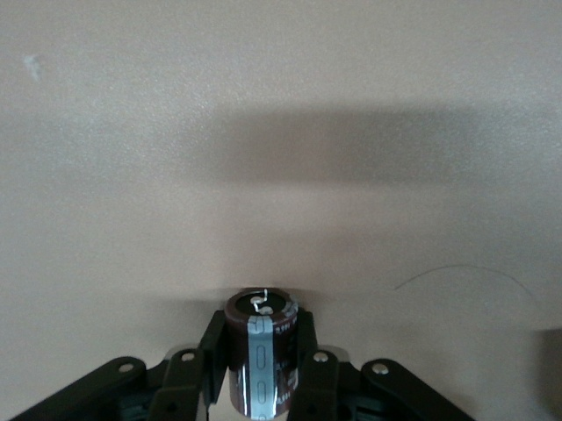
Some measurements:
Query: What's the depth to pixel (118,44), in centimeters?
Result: 13.3
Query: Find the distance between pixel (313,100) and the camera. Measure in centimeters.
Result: 13.6
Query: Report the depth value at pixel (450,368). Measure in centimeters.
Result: 16.0
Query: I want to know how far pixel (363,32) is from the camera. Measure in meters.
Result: 0.130
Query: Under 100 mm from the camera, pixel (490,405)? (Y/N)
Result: N
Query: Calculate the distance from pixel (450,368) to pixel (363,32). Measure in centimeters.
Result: 15.5
